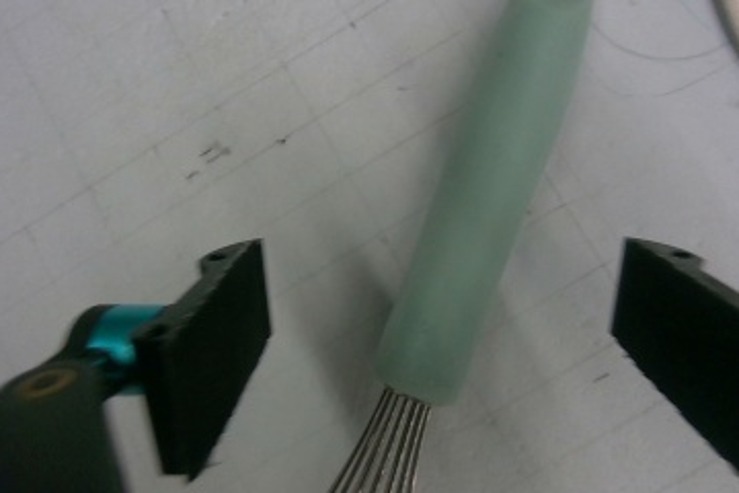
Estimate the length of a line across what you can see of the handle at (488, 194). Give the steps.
Actual size ≈ 2.2 cm
Endpoints: (442, 177), (526, 208)
Apparent size = √((526 − 442)² + (208 − 177)²) = 90 px
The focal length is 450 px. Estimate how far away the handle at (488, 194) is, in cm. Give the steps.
Distance = focal length × actual size ÷ apparent size = 450 × 2.2 ÷ 90 = 11.0 cm
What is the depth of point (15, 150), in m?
0.136
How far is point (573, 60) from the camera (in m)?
0.112
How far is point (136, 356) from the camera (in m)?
0.062
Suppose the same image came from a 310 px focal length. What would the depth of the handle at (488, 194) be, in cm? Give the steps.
Distance = focal length × actual size ÷ apparent size = 310 × 2.2 ÷ 90 = 7.6 cm
